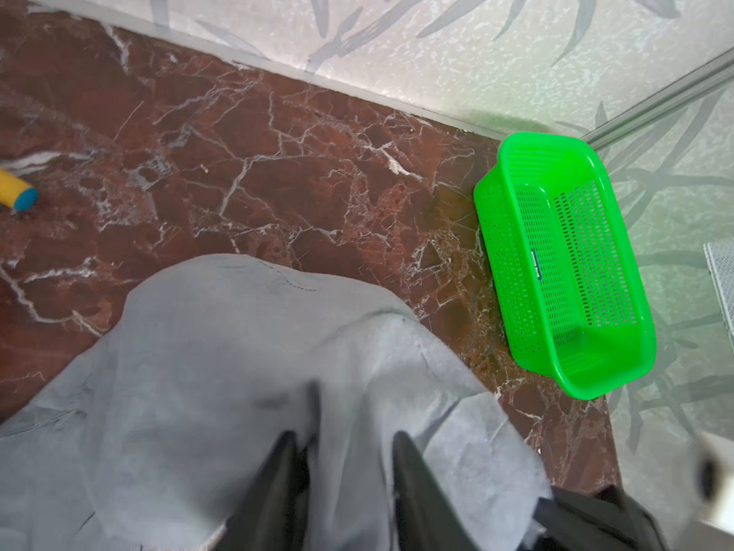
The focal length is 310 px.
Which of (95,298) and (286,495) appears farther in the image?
(95,298)

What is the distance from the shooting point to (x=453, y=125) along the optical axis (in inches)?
23.01

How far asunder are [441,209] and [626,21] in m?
0.343

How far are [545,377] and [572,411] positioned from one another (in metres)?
0.079

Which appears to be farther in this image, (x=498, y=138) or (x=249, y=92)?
(x=498, y=138)

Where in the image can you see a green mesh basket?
(541, 138)

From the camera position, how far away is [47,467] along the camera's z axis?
228 millimetres

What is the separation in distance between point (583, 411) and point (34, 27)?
0.926 m

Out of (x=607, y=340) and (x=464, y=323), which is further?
(x=607, y=340)

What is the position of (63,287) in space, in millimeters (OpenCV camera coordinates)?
(-298, 11, 281)

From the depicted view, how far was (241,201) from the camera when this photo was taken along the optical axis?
0.377 metres

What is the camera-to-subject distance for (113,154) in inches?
12.71

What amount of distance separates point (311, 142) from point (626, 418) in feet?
2.454

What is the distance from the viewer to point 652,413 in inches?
23.78

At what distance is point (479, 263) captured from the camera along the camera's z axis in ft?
1.765

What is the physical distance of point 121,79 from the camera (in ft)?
1.119

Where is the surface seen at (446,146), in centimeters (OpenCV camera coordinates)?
(13.8, -21.5, 55.9)

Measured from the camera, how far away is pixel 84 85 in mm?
323
